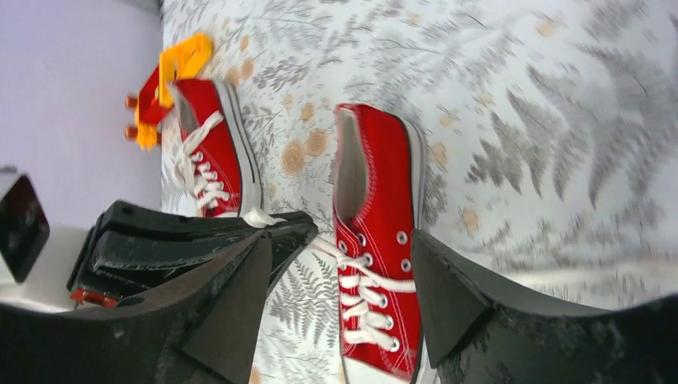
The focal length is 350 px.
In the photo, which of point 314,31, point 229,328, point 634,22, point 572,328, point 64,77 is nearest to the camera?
point 572,328

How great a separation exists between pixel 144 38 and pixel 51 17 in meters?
0.148

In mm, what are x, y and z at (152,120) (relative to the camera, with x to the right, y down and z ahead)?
(-344, -137, 621)

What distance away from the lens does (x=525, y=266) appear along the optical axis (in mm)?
236

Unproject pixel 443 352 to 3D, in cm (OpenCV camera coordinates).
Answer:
(3.1, 4.7, 10.4)

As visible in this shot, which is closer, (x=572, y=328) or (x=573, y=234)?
(x=572, y=328)

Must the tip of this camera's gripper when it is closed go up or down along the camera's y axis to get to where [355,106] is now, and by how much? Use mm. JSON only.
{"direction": "up", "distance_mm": 83}

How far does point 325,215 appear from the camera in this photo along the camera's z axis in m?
0.362

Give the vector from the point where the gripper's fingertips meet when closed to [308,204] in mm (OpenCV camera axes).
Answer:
(-36, -9, 230)

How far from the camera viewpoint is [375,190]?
0.250 meters

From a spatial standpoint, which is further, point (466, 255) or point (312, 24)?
point (312, 24)

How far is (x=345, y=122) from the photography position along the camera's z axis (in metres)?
0.253

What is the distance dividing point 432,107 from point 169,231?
0.216 metres

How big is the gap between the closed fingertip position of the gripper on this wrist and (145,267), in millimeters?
110

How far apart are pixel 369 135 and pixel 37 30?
679 millimetres

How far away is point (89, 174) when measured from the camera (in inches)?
25.05

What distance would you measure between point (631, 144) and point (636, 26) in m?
0.069

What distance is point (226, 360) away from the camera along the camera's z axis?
94 millimetres

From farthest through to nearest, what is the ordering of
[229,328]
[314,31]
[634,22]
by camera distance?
[314,31]
[634,22]
[229,328]

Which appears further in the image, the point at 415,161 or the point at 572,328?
the point at 415,161

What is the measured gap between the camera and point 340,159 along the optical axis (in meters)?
0.265

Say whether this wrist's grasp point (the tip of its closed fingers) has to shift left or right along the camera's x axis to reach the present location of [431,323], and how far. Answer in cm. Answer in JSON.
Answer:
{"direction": "right", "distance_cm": 3.1}

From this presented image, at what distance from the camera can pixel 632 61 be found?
0.660ft

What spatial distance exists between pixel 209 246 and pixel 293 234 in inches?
1.99

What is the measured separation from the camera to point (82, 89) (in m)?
0.631

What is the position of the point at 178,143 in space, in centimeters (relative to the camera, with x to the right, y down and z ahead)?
(-28.4, -9.1, 59.7)

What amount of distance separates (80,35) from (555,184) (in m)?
0.796
